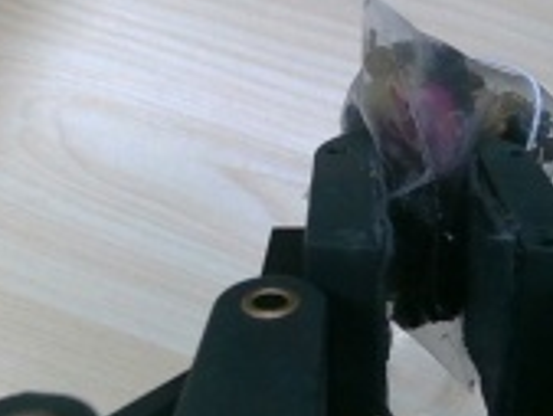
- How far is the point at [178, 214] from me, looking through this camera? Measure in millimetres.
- 271 mm
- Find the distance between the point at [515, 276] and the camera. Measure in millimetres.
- 74 mm
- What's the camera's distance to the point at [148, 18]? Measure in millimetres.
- 305 mm
